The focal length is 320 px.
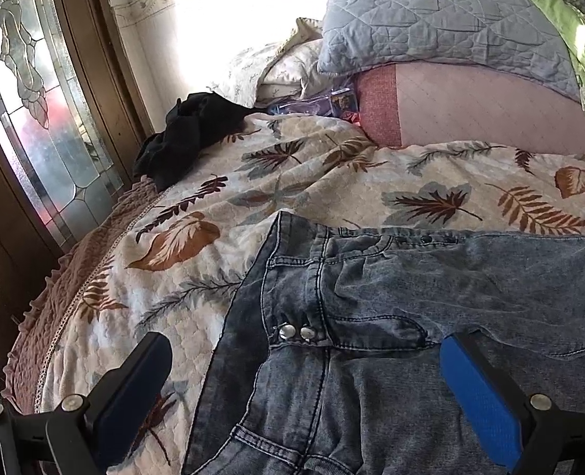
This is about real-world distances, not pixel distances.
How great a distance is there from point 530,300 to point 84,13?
1424 mm

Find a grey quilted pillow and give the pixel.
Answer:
(445, 17)

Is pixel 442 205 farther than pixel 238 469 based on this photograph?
Yes

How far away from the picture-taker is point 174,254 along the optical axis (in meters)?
0.465

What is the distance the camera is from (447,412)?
0.672ft

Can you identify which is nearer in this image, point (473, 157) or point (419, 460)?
point (419, 460)

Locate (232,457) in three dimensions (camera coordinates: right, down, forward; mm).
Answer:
(-50, 177, 209)

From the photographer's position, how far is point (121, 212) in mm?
624

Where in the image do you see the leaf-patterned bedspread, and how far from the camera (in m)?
(305, 177), 0.551 m

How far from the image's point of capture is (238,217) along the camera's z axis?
507 millimetres

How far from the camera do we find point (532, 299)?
278 mm

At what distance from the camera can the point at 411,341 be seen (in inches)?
10.61

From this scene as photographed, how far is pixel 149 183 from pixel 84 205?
0.438m

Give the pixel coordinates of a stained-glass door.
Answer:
[26,59]

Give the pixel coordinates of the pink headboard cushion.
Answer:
(486, 110)

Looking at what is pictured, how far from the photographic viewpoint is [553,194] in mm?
406

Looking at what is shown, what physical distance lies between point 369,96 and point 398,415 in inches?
25.55

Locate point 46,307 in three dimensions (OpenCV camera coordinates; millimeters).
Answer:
(-430, 118, 421)

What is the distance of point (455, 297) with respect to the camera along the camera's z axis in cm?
27.3

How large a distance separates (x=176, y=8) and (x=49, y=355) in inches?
44.28

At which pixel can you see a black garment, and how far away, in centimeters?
[185, 136], 70.3 centimeters

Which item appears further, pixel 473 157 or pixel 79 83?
pixel 79 83
